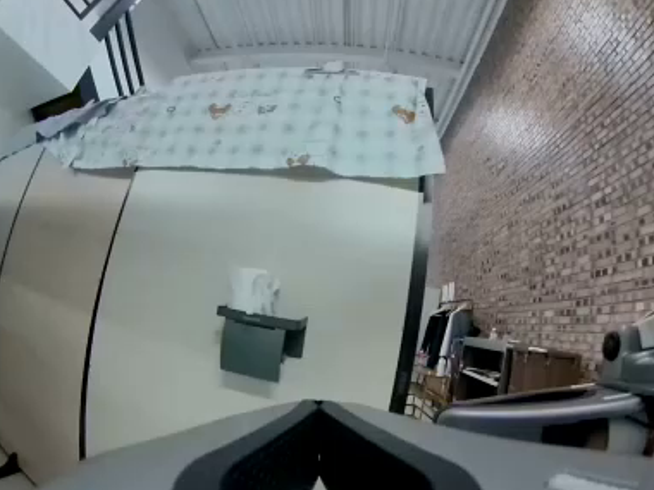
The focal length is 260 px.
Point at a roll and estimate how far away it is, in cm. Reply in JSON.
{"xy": [259, 291], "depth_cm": 54.6}
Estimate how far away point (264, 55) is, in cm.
416.6
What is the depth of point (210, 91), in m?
0.764
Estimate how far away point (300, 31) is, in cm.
377.6
